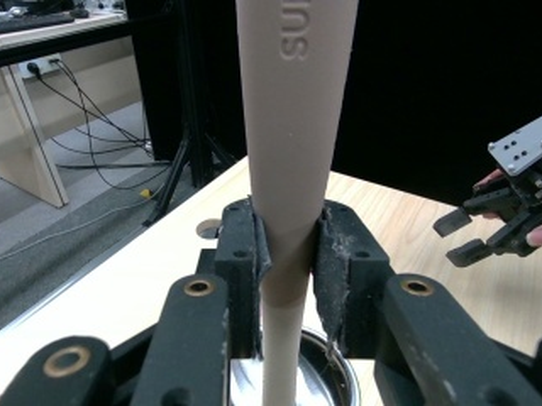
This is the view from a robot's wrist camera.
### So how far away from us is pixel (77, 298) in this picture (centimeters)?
45.4

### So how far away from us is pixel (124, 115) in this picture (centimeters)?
248.6

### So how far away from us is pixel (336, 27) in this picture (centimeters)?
6.4

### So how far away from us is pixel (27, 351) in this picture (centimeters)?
39.5

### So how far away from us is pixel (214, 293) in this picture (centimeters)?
6.8

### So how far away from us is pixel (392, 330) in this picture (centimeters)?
6.8

